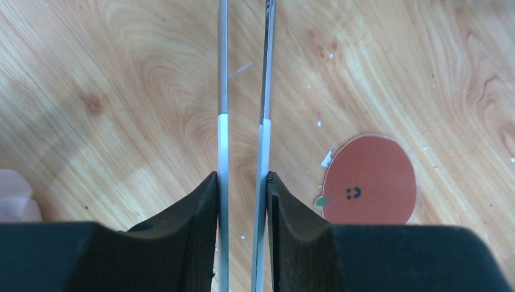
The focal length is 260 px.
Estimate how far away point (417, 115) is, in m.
0.203
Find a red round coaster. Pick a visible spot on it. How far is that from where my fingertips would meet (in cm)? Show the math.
Where the fingertips would meet: pixel (244, 178), depth ≈ 14.9 cm
Red round coaster: pixel (370, 179), depth ≈ 20.3 cm
Ahead = object depth - fingertip depth = 20.3 - 14.9 = 5.4 cm
Right of the fingertips ≈ 9.6 cm
Down from the fingertips ≈ 0.8 cm
Total distance = sqrt(ahead^2 + right^2 + down^2) = sqrt(5.4^2 + 9.6^2 + 0.8^2) = 11.0 cm
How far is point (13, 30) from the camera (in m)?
0.173
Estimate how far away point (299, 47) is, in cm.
19.1
